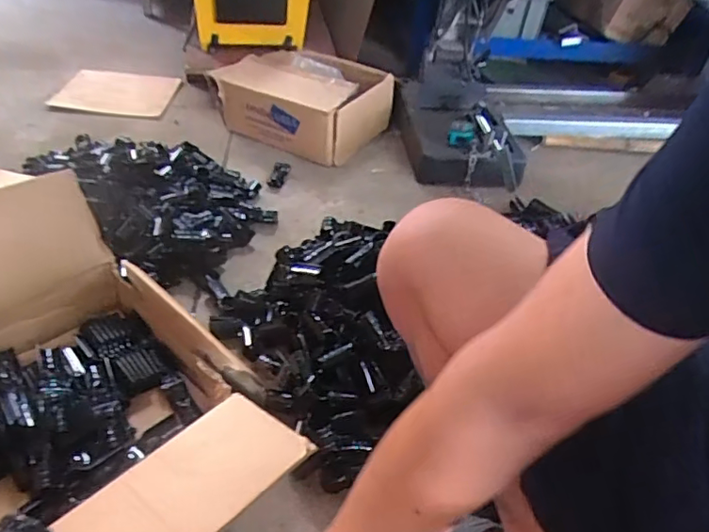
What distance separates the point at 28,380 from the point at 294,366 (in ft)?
1.14

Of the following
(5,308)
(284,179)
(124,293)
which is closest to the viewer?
(5,308)

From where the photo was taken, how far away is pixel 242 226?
1107 mm

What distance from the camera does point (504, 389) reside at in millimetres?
356

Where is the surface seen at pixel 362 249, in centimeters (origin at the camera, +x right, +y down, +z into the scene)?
(1.0, -2.1, 83.7)

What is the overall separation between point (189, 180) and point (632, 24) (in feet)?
5.17

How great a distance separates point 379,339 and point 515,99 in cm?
125.9

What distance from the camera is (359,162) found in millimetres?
1407

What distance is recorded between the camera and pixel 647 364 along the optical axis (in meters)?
0.32

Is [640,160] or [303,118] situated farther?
[640,160]

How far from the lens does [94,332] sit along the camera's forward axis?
77.6 cm

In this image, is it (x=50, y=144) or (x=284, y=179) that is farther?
(x=50, y=144)

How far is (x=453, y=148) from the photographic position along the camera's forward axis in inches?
53.87

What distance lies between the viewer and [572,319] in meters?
0.33

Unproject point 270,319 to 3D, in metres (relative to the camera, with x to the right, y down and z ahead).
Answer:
(-0.134, 0.087, 0.873)

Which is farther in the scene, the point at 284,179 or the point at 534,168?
the point at 534,168

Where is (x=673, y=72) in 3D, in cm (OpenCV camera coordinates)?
(100.8, -60.0, 195.3)

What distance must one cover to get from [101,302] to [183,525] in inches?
16.28

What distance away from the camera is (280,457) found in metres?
0.59

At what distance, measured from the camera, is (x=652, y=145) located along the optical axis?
64.57 inches

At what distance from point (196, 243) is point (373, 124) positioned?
63.3 cm

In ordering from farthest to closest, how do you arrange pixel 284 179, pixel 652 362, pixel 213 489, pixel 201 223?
1. pixel 284 179
2. pixel 201 223
3. pixel 213 489
4. pixel 652 362

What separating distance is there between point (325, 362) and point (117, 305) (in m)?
0.34
